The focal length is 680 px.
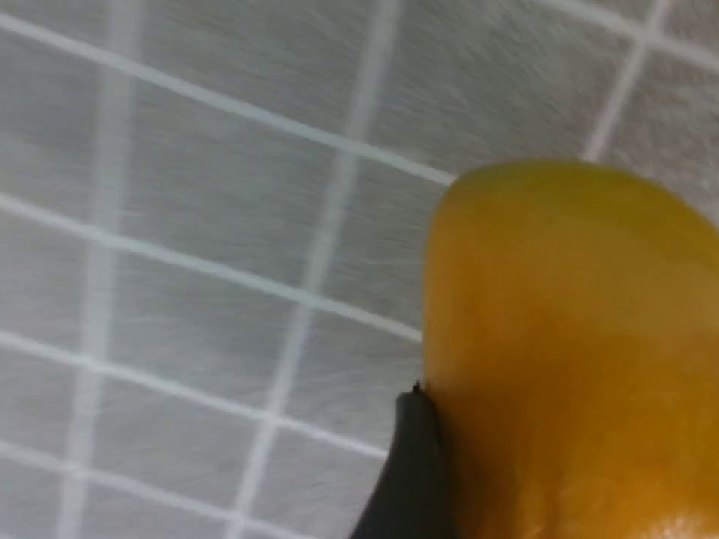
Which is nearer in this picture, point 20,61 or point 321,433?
point 20,61

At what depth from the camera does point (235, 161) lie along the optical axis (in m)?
0.164

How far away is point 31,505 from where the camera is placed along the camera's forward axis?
0.715ft

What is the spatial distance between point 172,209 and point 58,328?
5.3 centimetres

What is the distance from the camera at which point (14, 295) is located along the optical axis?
186 mm

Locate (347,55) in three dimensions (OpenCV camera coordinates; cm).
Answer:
(-0.3, -4.7, 15.1)

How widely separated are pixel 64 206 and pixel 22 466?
93mm

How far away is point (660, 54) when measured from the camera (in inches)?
5.81

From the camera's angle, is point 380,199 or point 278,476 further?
point 278,476

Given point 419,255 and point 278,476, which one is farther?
point 278,476

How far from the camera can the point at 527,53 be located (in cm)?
14.9

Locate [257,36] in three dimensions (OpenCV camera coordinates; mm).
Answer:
(-22, -51, 150)

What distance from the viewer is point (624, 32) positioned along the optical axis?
146mm

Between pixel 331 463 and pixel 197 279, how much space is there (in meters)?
0.069

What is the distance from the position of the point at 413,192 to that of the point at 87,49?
0.081 metres

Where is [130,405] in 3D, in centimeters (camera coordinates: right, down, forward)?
(-6.8, 4.0, 20.0)

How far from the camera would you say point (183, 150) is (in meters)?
0.164

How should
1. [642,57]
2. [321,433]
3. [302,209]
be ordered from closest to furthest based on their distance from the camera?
1. [642,57]
2. [302,209]
3. [321,433]

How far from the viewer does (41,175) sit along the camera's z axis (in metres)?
0.169

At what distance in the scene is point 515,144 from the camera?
15.8cm

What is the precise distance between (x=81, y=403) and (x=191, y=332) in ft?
0.148

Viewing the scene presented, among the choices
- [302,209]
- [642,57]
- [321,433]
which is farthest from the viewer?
[321,433]

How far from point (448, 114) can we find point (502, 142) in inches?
0.56
